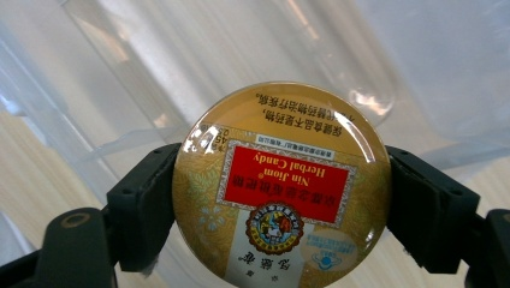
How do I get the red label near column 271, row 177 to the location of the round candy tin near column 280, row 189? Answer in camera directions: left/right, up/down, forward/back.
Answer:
3 mm to the right / 3 mm down / 1 mm forward.
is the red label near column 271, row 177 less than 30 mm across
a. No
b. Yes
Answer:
b. Yes
